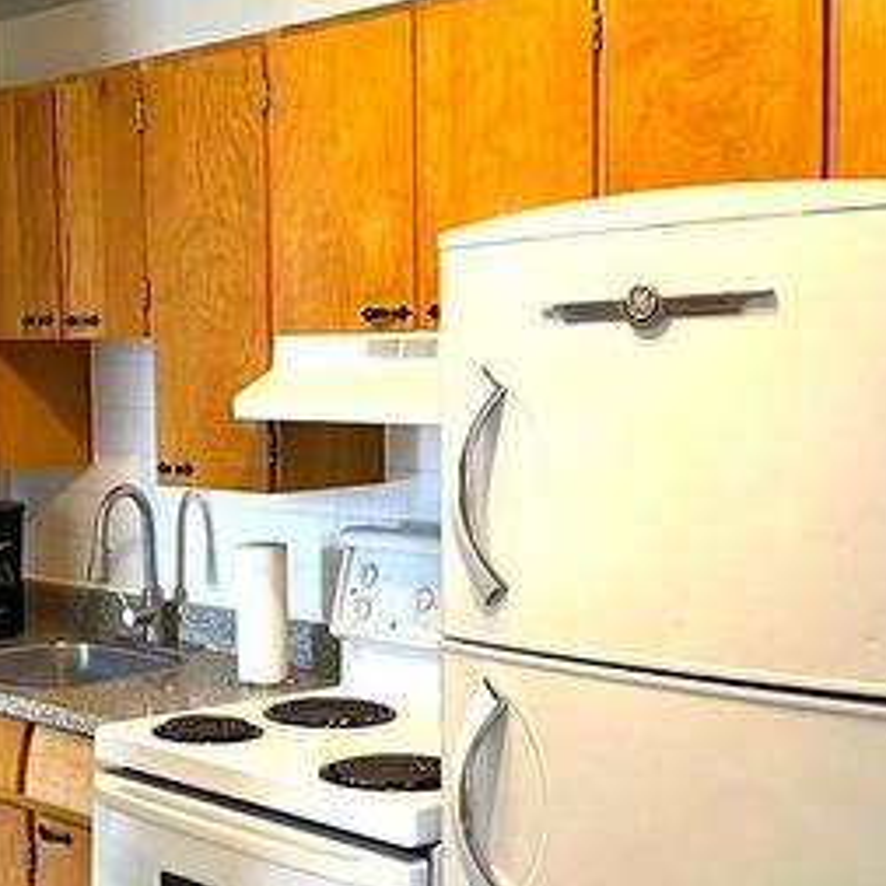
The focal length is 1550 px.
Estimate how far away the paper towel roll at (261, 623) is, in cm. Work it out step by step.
Endpoints: (262, 540), (261, 688)
Real size ≈ 31.1 cm
Apparent size = √((262 − 261)² + (688 − 540)²) = 148 px
Depth = focal length × real size ÷ apparent size = 1550 × 31.1 ÷ 148 = 325.7 cm
